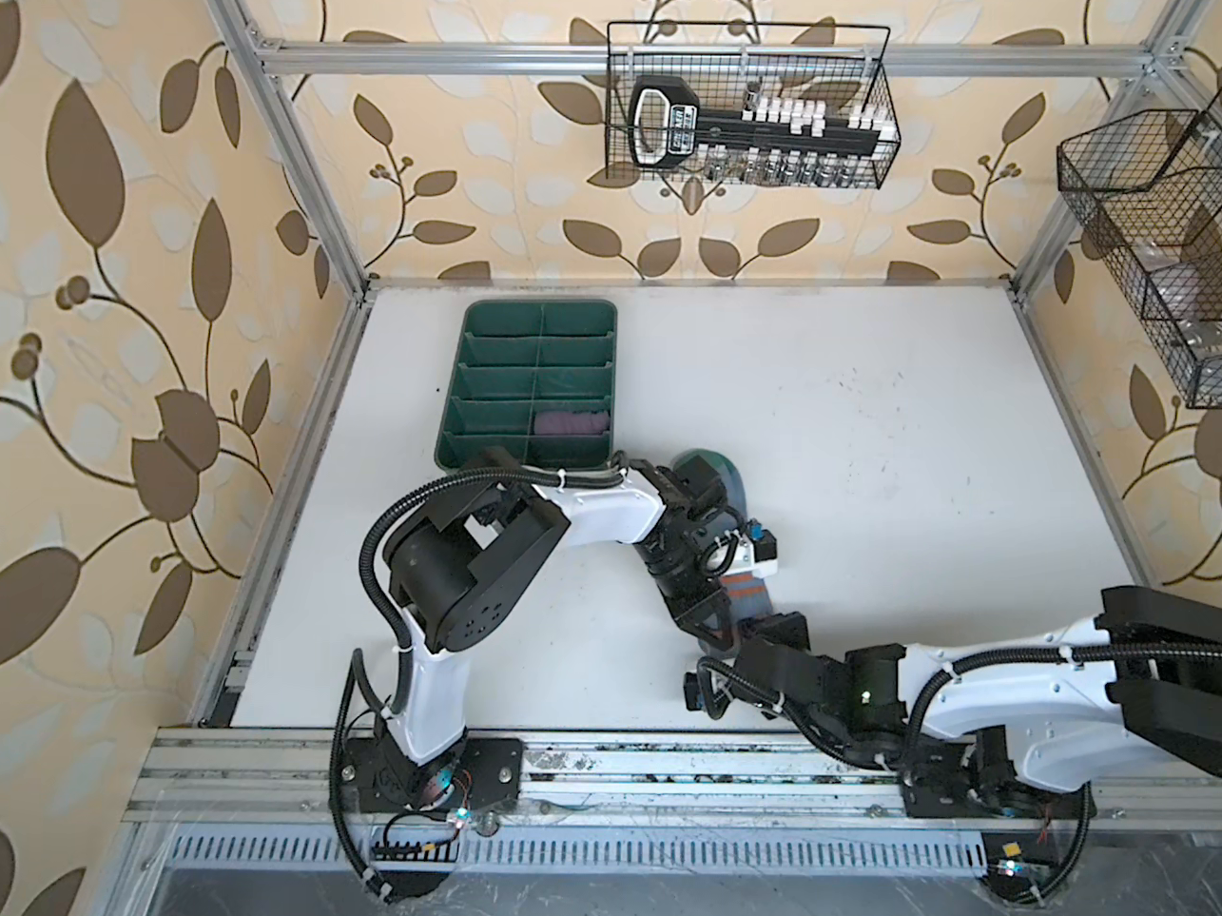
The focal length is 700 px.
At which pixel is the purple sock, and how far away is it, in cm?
(545, 421), 98.0 cm
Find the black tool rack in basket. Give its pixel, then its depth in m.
(762, 140), 0.846 m
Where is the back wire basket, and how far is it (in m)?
(743, 105), 0.821 m
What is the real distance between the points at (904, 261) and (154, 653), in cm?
120.7
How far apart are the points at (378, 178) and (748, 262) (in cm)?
62.7
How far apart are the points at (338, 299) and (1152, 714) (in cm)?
121.2
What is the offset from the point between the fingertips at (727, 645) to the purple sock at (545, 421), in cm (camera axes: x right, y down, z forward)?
-23.9, -25.1, 14.8
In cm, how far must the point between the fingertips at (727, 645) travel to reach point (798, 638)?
11.0
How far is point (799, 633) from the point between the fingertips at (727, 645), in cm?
11.2
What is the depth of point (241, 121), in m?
0.938
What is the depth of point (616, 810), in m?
0.737
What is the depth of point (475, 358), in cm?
109.3
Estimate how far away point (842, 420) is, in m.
1.079
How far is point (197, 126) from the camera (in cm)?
83.5
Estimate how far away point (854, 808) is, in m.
0.737
